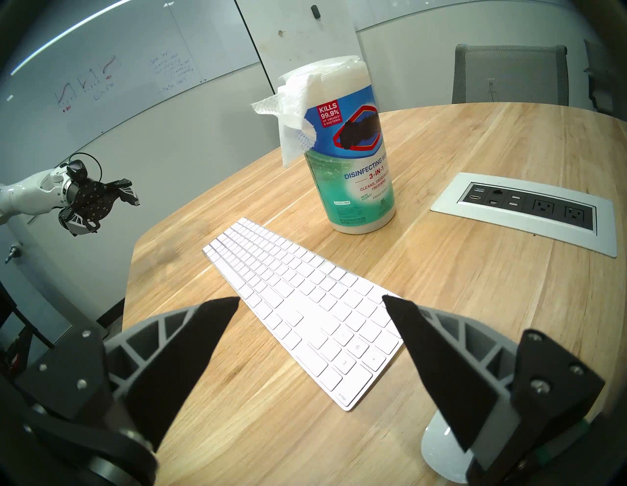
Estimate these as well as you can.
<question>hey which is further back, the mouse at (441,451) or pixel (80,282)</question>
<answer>pixel (80,282)</answer>
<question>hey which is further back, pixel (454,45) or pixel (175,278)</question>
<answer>pixel (454,45)</answer>
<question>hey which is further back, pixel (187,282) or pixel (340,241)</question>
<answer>pixel (187,282)</answer>
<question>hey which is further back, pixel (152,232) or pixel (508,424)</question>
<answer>pixel (152,232)</answer>
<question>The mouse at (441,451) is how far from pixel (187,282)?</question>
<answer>42 cm</answer>
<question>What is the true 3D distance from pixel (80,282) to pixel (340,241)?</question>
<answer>221 cm</answer>
